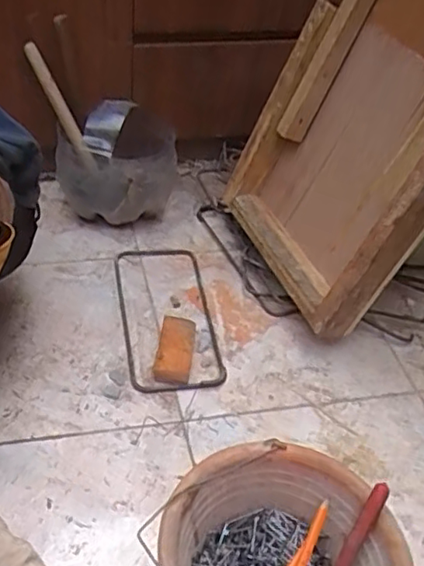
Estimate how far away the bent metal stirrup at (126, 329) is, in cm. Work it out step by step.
Edges: (159, 249), (180, 391)
Real size ≈ 25.7 cm
Size in pixels = √((180 − 159)² + (391 − 249)²) = 144 px
Focal length ≈ 600 px
Distance = focal length × real size ÷ size in pixels = 600 × 25.7 ÷ 144 = 107.1 cm
